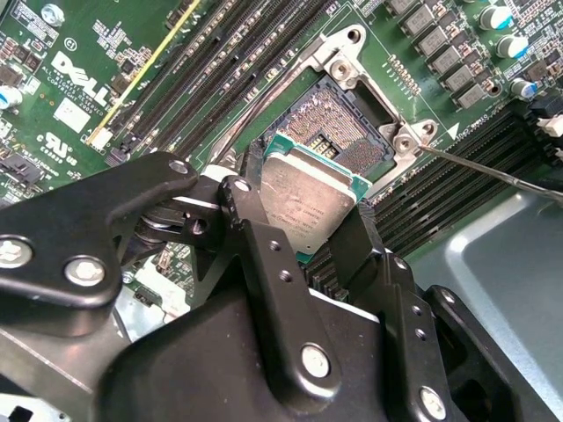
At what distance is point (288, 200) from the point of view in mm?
140

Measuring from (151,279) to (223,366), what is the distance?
101mm

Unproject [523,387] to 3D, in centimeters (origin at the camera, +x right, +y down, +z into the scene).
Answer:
(6.2, 4.5, 8.7)

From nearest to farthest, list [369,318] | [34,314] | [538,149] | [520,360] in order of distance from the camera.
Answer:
[34,314]
[369,318]
[520,360]
[538,149]

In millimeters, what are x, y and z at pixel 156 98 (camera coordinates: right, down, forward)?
(-56, -50, 156)

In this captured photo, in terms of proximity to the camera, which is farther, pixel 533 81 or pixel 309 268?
pixel 309 268

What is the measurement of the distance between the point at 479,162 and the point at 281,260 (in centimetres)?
13.6

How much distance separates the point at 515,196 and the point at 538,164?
22 millimetres

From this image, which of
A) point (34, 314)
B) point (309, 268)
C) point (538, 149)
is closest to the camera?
point (34, 314)

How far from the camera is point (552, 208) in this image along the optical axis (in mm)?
170

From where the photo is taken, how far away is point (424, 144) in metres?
0.163

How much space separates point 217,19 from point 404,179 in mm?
115

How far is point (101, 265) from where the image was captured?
0.214 ft

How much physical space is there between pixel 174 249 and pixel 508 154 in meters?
0.183

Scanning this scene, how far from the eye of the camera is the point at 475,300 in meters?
0.165

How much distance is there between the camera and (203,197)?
110 millimetres

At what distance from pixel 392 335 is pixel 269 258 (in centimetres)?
3.6

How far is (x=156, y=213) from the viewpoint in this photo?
103 millimetres

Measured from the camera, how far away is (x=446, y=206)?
18.5cm

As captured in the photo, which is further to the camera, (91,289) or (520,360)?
(520,360)

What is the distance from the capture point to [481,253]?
18.1 centimetres

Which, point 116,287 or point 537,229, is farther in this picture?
point 537,229

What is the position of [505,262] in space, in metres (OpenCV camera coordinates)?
(0.110, 0.026, 0.169)
